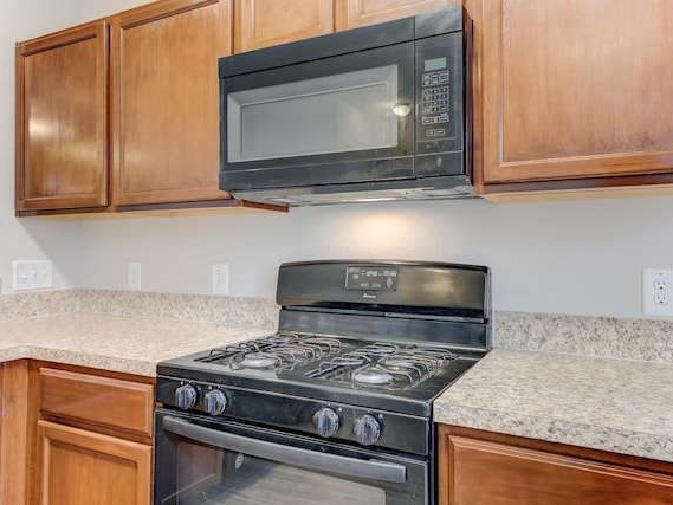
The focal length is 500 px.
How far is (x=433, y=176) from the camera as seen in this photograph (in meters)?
1.24

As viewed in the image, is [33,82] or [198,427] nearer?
[198,427]

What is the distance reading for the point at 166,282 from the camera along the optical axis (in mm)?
2125

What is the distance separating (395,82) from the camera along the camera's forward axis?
1276mm

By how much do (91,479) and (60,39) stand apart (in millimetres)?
1601

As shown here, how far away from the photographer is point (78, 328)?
1871mm

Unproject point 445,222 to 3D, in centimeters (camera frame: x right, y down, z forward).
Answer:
(34, -9, 158)

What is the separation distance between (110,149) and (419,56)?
3.95ft

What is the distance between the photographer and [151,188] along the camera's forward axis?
175 cm

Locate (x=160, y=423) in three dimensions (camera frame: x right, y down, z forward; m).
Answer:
(-0.46, 0.44, 1.30)

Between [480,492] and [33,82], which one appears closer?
[480,492]

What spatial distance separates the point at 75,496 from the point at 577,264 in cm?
159

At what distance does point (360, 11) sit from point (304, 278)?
33.2 inches

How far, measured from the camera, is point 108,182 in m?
1.85

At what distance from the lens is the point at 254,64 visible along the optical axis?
1467 millimetres

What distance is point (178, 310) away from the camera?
6.82 ft

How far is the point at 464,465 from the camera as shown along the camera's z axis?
0.97 m

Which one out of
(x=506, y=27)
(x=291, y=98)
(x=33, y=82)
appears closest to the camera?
(x=506, y=27)

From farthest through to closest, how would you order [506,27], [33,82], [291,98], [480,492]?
[33,82]
[291,98]
[506,27]
[480,492]

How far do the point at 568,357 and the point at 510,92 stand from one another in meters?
0.72

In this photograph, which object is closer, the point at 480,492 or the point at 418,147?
the point at 480,492

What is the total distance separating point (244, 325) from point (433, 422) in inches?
42.6

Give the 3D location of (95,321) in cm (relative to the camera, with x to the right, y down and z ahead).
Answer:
(-99, 28, 206)
